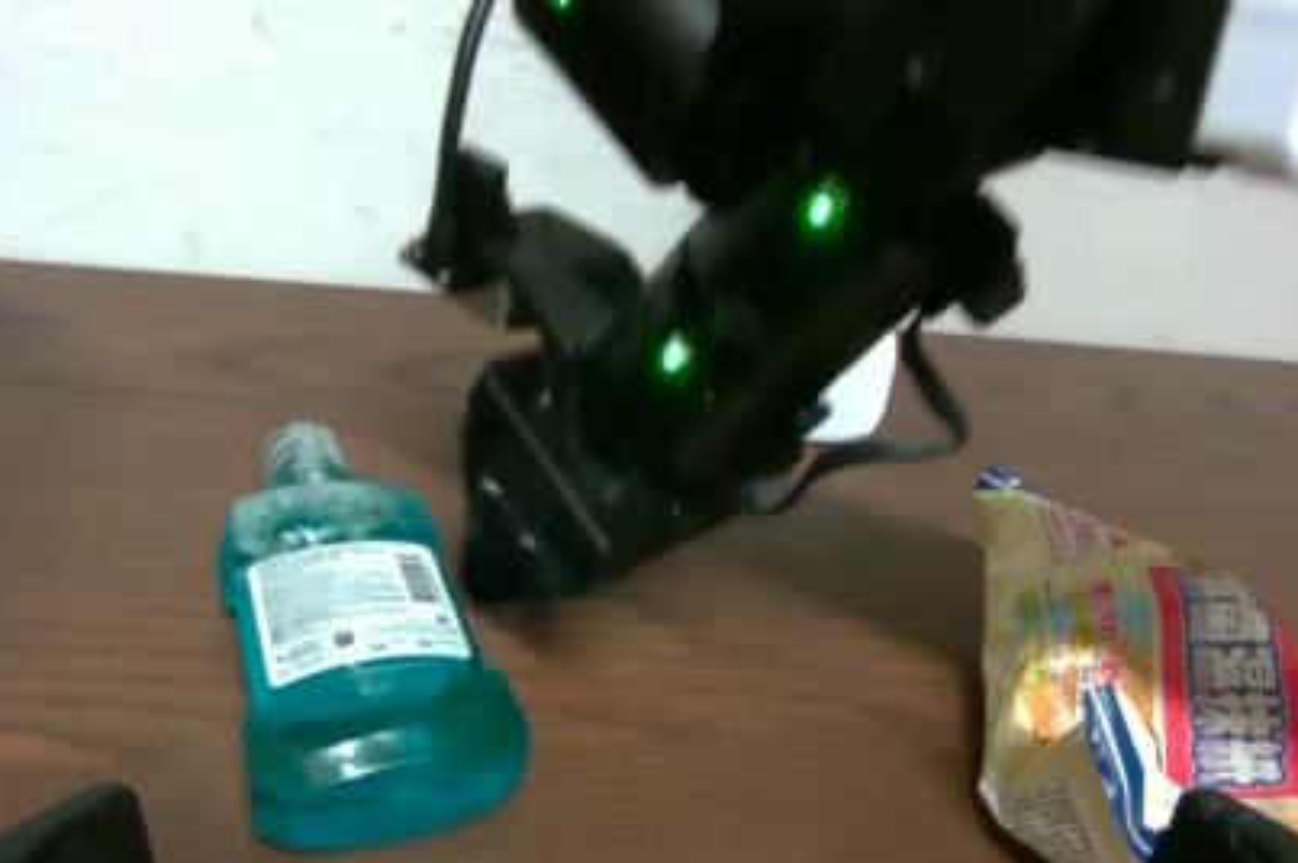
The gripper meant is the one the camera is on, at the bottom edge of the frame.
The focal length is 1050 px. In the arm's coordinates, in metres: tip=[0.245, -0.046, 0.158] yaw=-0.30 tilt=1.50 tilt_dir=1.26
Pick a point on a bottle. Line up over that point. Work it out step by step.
Bottle: at (384, 729)
Where the gripper would land: below the image
Gap right in the image: about -0.044 m
Gap up in the image: about 0.135 m
Image right, in the arm's axes = (cos(yaw), sin(yaw)) = (cos(-0.30), sin(-0.30)) = (0.955, -0.296)
Image up, in the arm's axes = (-sin(yaw), cos(yaw)) = (0.296, 0.955)
Move = gap right * image right + gap up * image up = -0.044 * (0.955, -0.296) + 0.135 * (0.296, 0.955) = (-0.002, 0.142) m
New position = tip + move = (0.245, -0.046) + (-0.002, 0.142) = (0.243, 0.096) m
Distance to move = sqrt((-0.002)^2 + 0.142^2) = 0.142 m
Lined up before the move (within 0.02 m)? 0.142 >= 0.02, so no
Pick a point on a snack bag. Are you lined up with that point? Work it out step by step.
Snack bag: at (1083, 761)
Where the gripper would land: below the image
Gap right in the image: about 0.146 m
Gap up in the image: about 0.145 m
Image right, in the arm's axes = (cos(yaw), sin(yaw)) = (cos(-0.30), sin(-0.30)) = (0.955, -0.296)
Image up, in the arm's axes = (-sin(yaw), cos(yaw)) = (0.296, 0.955)
Move = gap right * image right + gap up * image up = 0.146 * (0.955, -0.296) + 0.145 * (0.296, 0.955) = (0.182, 0.095) m
New position = tip + move = (0.245, -0.046) + (0.182, 0.095) = (0.427, 0.049) m
Distance to move = sqrt(0.182^2 + 0.095^2) = 0.205 m
Lined up (within 0.02 m)? 0.205 >= 0.02, so no
